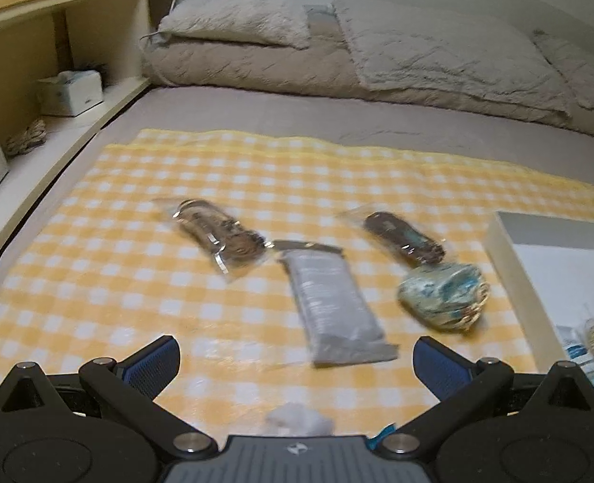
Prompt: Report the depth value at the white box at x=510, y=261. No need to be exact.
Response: 349 millimetres

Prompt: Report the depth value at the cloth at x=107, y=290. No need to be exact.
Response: 316 millimetres

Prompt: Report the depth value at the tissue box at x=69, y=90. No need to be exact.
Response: 566 millimetres

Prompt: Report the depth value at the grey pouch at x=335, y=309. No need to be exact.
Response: 315 millimetres

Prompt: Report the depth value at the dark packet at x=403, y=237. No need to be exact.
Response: 411 millimetres

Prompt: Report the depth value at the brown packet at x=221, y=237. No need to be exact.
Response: 374 millimetres

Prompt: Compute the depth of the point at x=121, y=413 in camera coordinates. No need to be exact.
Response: 66 millimetres

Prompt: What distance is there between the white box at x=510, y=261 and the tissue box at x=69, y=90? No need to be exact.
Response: 809 millimetres

